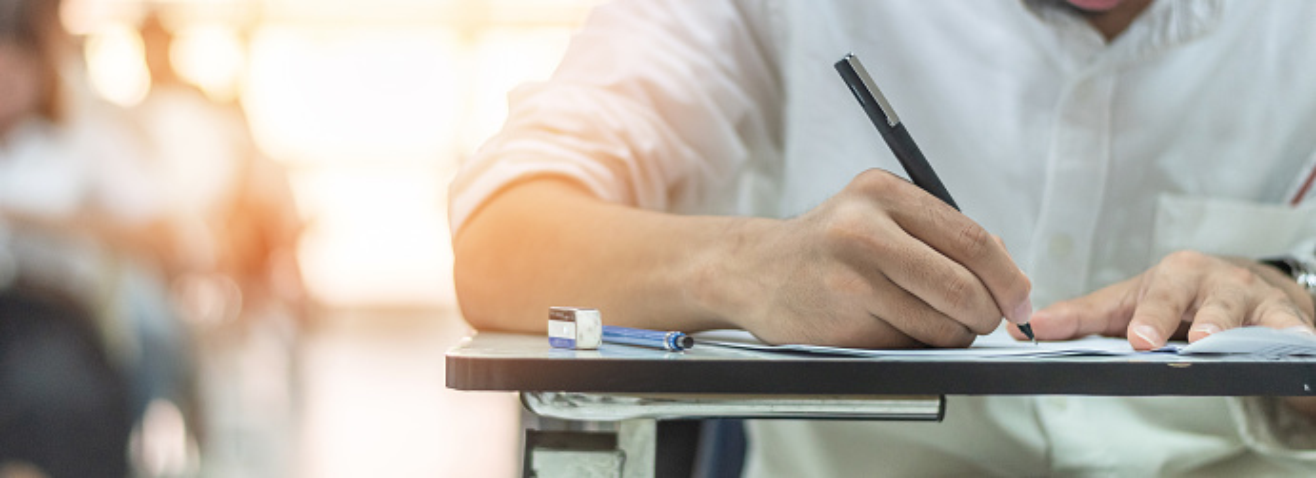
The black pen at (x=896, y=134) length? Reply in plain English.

The object referred to as the black pen at (x=896, y=134) is roughly 5.4 inches long.

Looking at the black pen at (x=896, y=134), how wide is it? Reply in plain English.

The real width of the black pen at (x=896, y=134) is roughly 0.3 inches.

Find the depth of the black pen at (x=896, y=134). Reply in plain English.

In this image, the depth of the black pen at (x=896, y=134) is roughly 26.4 inches.

